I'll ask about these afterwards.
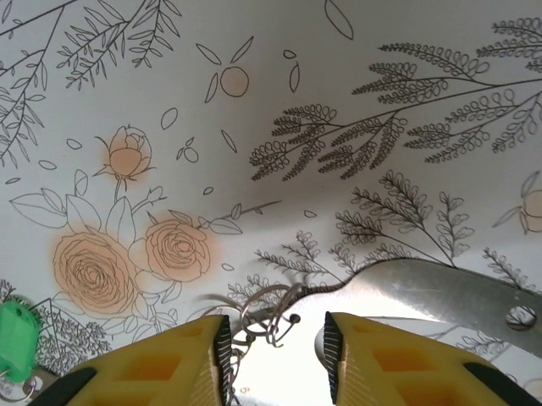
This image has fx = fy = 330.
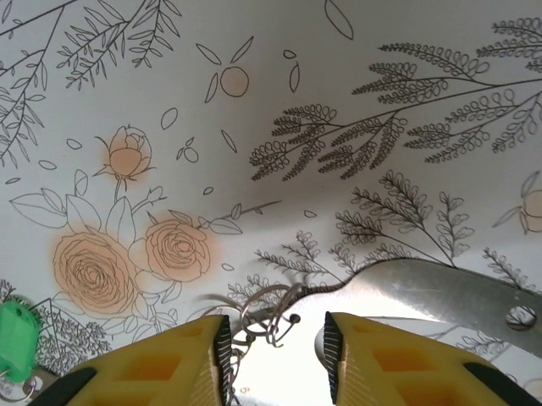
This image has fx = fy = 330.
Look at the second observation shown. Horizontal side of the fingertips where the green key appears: left
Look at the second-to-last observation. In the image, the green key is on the left.
